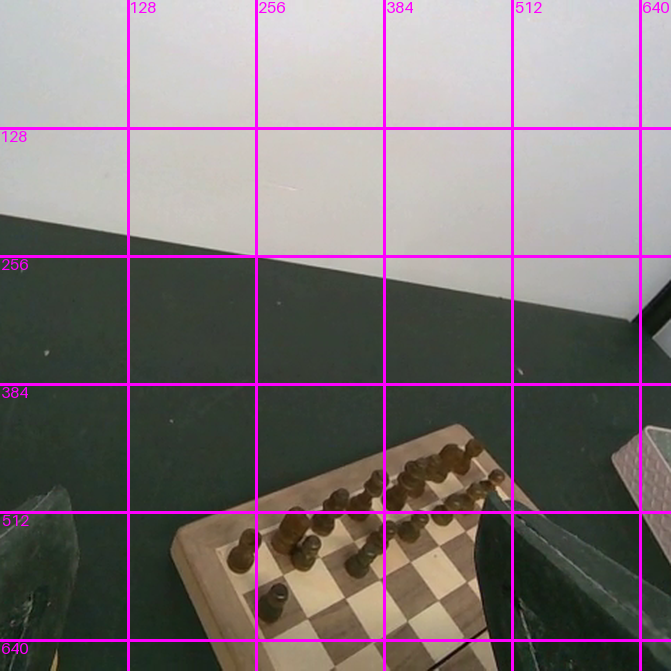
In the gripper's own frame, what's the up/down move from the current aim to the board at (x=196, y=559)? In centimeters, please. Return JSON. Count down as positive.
{"down_cm": 20.0}
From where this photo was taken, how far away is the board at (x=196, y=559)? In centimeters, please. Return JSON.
{"value_cm": 34.1}
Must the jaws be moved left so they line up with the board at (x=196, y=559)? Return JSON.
{"value": true}
